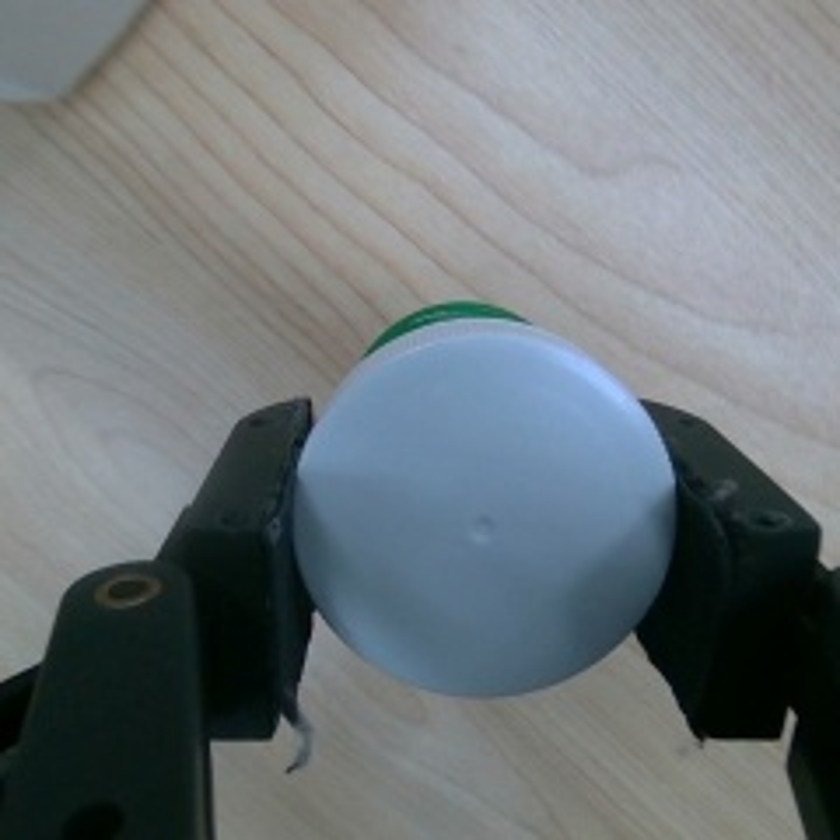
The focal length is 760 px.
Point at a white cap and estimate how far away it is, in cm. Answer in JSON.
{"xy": [484, 505], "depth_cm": 8.3}
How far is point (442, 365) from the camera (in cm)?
8.2
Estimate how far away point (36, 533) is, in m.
0.19
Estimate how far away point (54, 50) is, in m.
0.16
